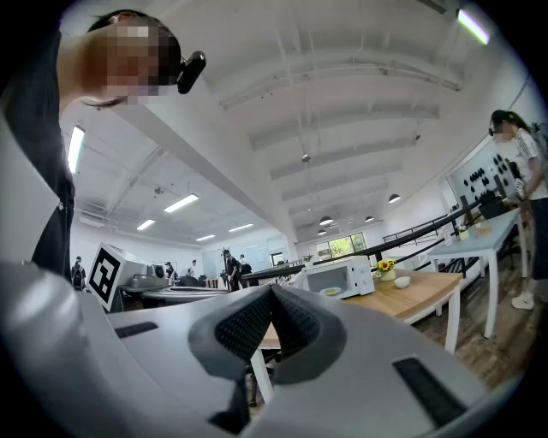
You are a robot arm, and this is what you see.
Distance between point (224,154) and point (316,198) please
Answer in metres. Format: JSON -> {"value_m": 4.09}
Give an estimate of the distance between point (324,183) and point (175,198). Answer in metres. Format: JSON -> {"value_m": 4.89}
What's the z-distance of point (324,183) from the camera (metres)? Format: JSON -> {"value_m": 4.26}
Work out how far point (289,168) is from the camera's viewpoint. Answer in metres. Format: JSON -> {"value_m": 3.54}
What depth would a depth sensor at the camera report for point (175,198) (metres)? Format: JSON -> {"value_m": 3.35}
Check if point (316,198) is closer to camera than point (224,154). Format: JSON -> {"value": false}
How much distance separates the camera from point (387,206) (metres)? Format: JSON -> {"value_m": 4.91}
